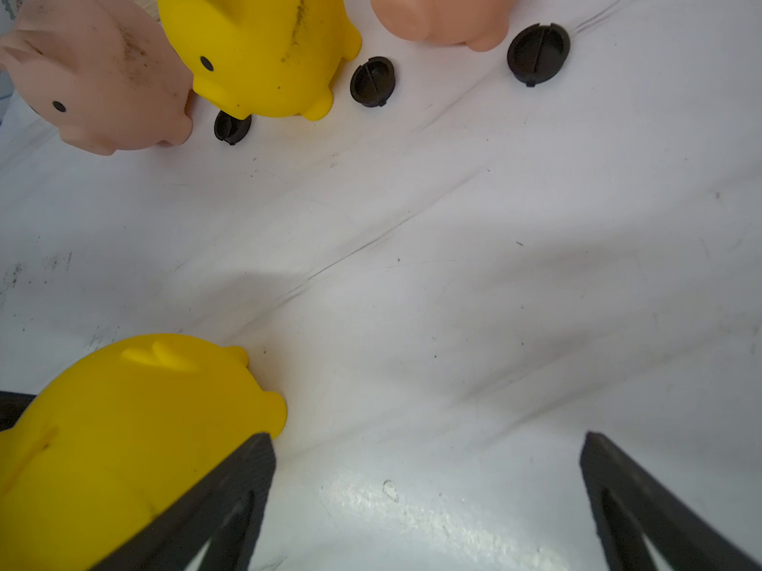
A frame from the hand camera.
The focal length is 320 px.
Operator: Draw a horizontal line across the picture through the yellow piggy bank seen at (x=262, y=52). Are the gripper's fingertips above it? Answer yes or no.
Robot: no
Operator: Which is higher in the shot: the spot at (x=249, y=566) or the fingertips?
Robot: the fingertips
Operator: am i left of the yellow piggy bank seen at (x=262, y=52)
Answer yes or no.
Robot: no
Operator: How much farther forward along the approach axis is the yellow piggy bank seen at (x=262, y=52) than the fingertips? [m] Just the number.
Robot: 0.149
